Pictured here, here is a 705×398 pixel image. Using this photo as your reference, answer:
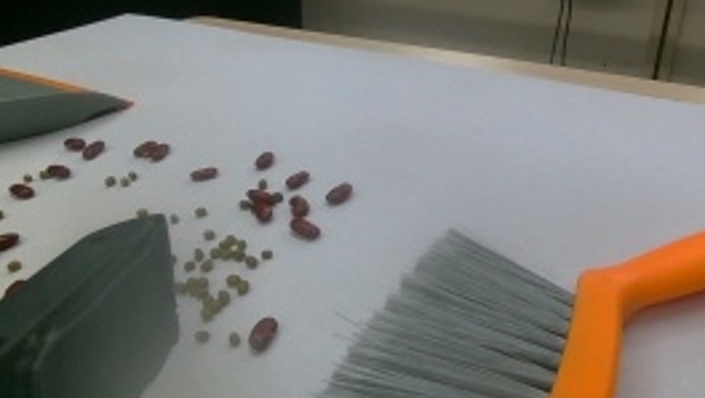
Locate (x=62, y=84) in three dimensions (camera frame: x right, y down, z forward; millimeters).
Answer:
(-221, -88, 458)

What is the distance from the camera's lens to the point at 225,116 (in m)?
0.396

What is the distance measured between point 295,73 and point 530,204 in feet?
0.843

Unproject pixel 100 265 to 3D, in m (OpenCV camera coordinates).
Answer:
(-0.032, 0.008, 0.076)

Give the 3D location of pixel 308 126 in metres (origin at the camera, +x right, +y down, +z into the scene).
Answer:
(-0.027, -0.046, 0.373)

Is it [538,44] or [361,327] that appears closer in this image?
[361,327]

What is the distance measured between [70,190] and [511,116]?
26.3cm

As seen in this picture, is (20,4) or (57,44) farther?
(20,4)

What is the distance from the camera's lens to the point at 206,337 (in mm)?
210

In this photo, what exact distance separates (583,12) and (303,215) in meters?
1.334

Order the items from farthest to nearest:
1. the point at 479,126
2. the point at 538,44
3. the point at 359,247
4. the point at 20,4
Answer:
the point at 538,44, the point at 20,4, the point at 479,126, the point at 359,247

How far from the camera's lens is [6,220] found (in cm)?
29.1

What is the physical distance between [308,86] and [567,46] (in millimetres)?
1192

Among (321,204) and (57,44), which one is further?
(57,44)

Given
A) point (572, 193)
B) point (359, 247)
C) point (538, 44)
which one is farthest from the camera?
point (538, 44)

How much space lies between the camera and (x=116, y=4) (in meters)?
1.266

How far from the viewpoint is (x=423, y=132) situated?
1.167ft

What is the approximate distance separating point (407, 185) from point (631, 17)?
1286 mm

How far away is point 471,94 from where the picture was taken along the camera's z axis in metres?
0.408

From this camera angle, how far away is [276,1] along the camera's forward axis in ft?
4.644

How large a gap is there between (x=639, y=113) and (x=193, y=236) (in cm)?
28.5

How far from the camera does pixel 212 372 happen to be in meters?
0.196

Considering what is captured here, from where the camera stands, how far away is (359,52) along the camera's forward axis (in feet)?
1.680
